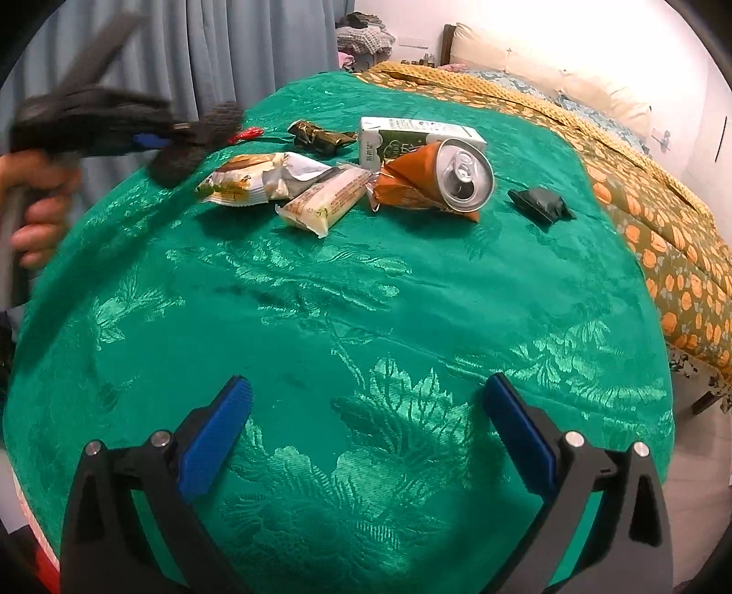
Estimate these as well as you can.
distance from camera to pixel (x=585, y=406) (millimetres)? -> About 104 millimetres.
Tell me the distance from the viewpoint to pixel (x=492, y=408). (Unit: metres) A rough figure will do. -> Maybe 0.10 metres.
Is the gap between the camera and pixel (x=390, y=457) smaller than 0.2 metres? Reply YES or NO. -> YES
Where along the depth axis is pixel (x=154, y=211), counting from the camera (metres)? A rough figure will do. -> I'd estimate 0.21 metres.
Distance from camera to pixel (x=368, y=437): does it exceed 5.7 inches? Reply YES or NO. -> NO
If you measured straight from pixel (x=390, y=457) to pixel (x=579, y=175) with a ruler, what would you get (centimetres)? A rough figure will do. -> My estimate is 48 centimetres.
